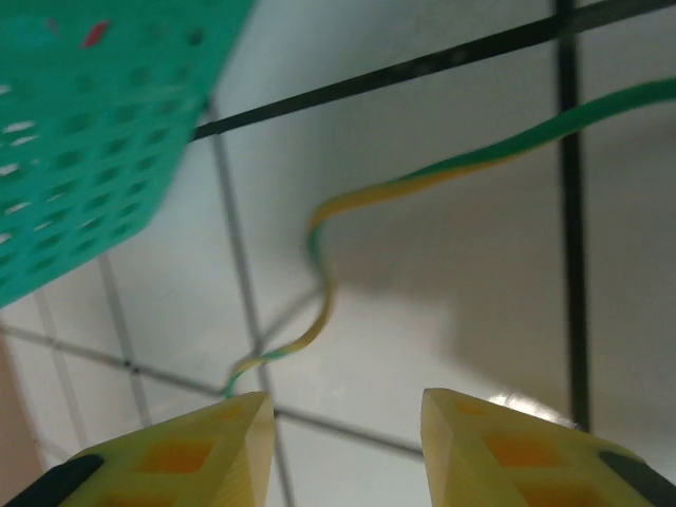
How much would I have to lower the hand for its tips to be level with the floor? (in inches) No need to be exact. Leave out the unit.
1
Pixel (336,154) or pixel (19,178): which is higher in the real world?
pixel (19,178)
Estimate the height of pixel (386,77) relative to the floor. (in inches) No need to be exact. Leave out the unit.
0
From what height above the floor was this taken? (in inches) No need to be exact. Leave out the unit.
4
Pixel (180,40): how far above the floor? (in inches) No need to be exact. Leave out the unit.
1
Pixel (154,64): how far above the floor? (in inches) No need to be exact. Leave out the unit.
1
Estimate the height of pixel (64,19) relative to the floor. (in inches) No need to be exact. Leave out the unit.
2
